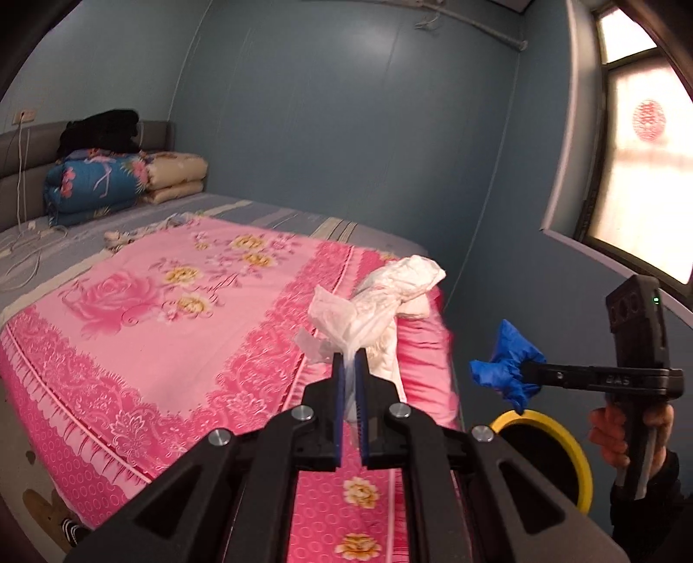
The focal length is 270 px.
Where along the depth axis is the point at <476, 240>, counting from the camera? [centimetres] ~159.6cm
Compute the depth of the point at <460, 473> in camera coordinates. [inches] ~2.6in
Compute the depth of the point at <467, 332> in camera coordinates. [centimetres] ~135.2cm
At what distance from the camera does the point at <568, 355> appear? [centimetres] ~53.8cm
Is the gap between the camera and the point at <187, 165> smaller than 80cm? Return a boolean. False
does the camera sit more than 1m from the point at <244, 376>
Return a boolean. False
